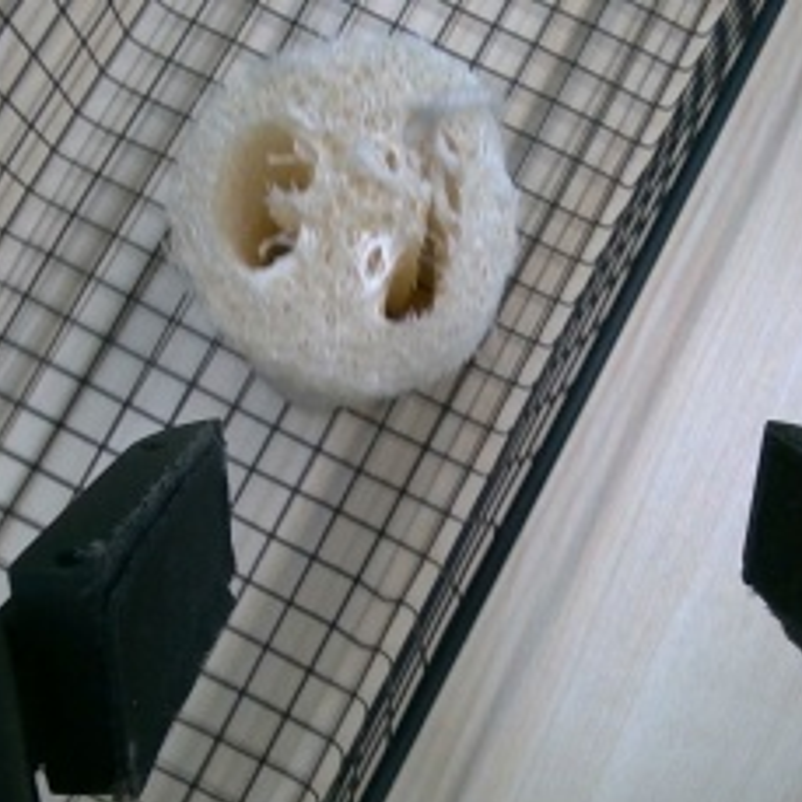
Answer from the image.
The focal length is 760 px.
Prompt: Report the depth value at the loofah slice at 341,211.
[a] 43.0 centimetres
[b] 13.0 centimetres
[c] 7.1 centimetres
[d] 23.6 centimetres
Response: b

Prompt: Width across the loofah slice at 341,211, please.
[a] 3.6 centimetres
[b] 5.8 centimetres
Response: b

